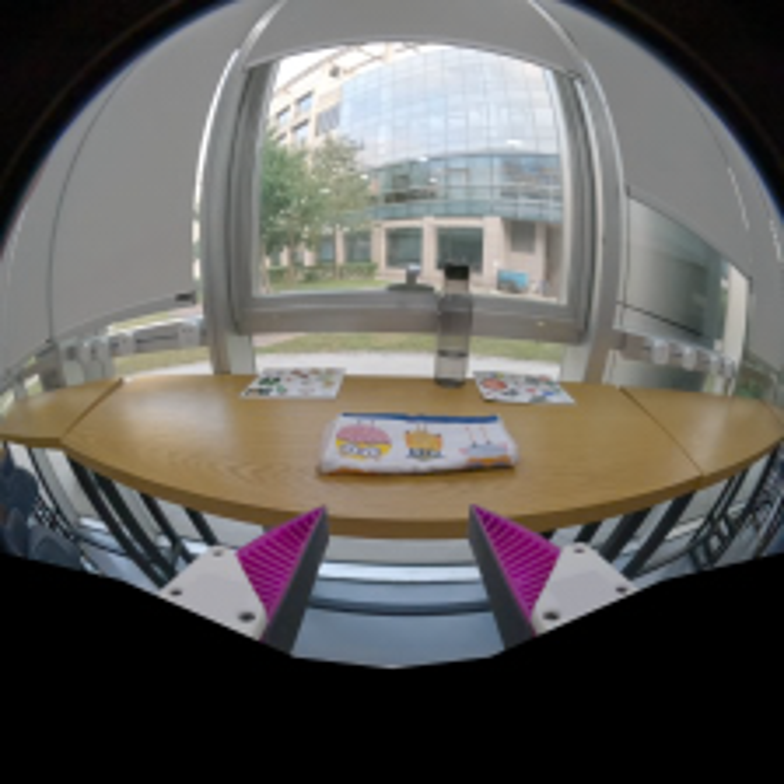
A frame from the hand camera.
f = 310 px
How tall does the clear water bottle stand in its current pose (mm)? Approximately 230 mm
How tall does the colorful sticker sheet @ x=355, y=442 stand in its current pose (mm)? Approximately 21 mm
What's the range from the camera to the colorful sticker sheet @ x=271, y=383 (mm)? Approximately 646 mm
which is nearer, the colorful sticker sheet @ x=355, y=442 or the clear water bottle The colorful sticker sheet
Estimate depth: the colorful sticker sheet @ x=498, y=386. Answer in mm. Approximately 631 mm
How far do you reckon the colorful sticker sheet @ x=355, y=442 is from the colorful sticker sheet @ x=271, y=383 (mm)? Approximately 325 mm
